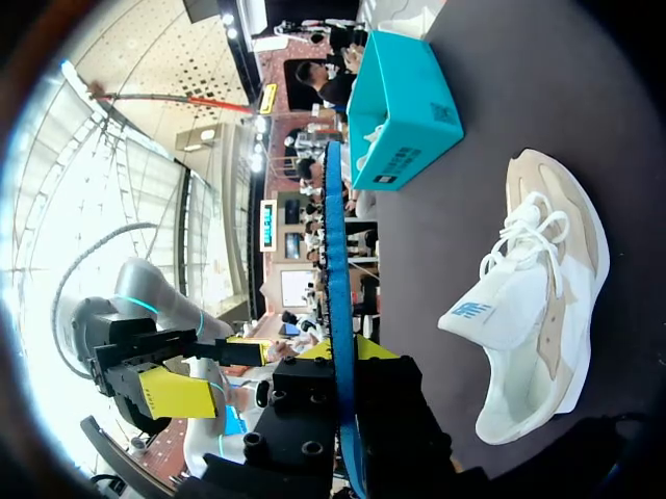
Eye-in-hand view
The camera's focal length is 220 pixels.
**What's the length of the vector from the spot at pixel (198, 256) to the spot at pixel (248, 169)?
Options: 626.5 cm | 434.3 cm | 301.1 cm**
301.1 cm

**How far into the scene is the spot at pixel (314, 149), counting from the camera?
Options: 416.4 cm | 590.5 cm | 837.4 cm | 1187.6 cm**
416.4 cm

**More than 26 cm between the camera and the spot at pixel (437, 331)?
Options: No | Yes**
Yes

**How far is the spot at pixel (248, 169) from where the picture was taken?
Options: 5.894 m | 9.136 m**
5.894 m

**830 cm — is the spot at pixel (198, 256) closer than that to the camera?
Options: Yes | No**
Yes

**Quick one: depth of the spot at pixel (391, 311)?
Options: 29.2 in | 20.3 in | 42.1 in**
29.2 in

